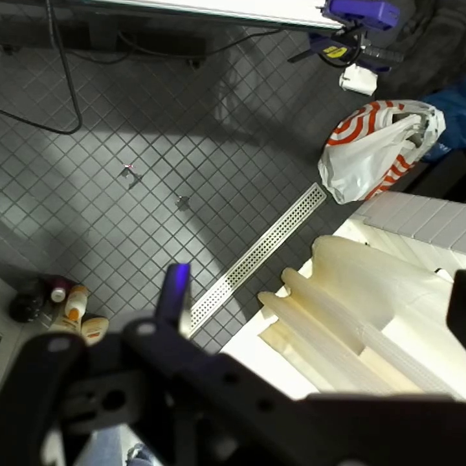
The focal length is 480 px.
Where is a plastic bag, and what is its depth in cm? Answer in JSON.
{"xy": [379, 141], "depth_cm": 138.9}
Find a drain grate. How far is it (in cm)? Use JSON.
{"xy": [210, 303], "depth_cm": 157.3}
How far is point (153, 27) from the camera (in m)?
1.33
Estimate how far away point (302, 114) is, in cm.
154.8
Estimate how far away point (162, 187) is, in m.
1.49
